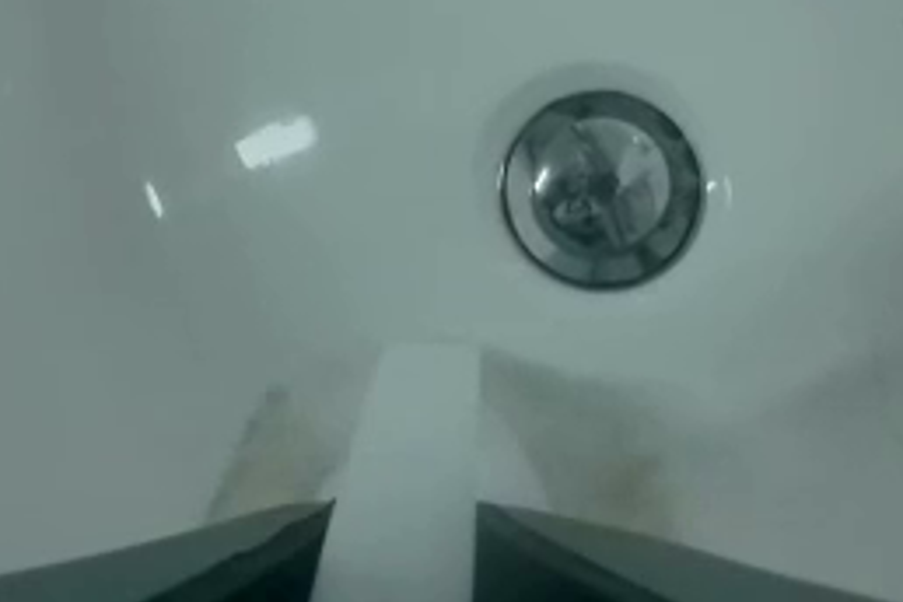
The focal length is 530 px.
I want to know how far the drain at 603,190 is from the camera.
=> 17.4 centimeters
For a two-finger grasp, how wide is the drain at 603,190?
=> 6.8 centimeters
